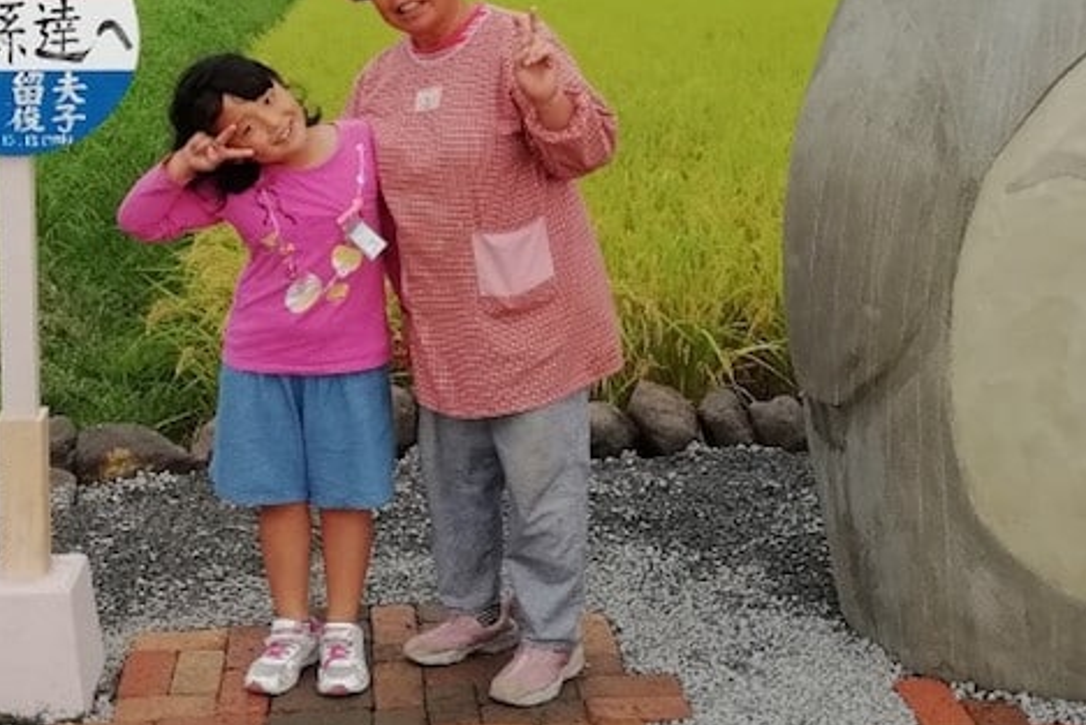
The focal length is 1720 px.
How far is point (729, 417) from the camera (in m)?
4.89
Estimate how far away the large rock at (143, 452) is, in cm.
468.4
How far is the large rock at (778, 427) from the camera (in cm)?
485.9
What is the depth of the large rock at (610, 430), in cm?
475.8
